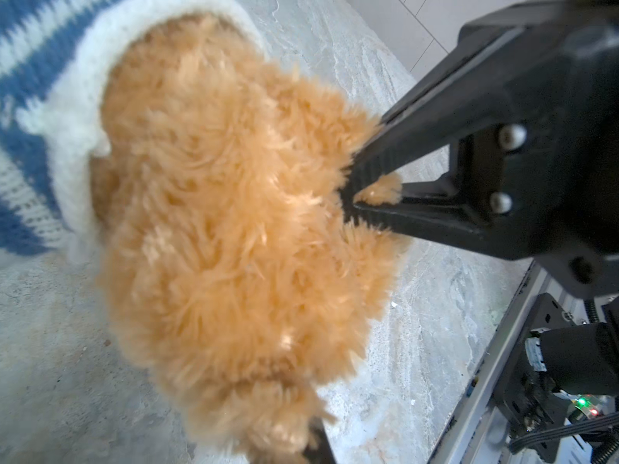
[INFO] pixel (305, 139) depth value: 0.083 m
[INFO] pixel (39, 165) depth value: 0.060 m
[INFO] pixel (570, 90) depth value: 0.070 m
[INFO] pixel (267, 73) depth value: 0.083 m
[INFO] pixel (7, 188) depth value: 0.057 m
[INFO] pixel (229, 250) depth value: 0.066 m
